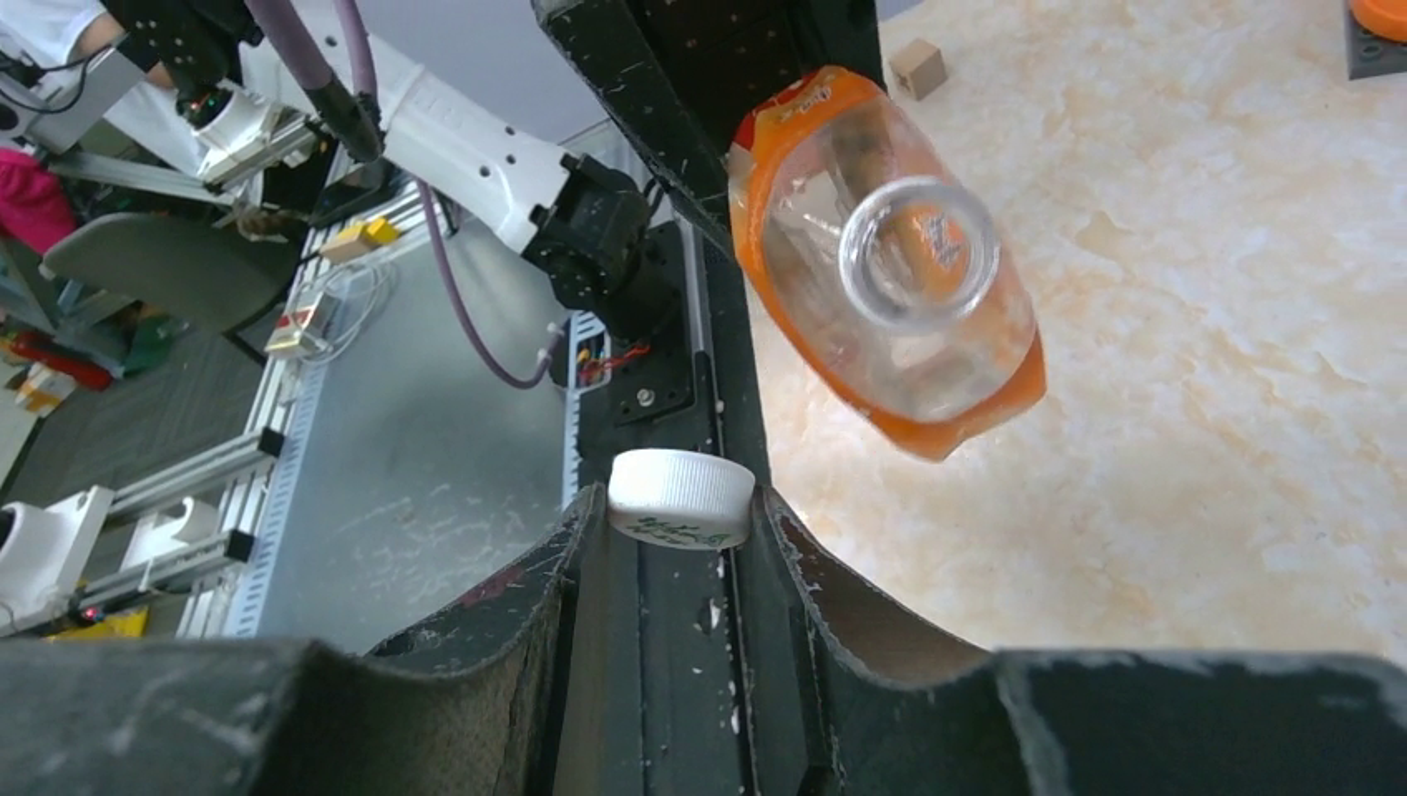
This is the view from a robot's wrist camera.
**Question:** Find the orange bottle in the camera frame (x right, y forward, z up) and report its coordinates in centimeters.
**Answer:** (3.5, 14.9, 3.1)

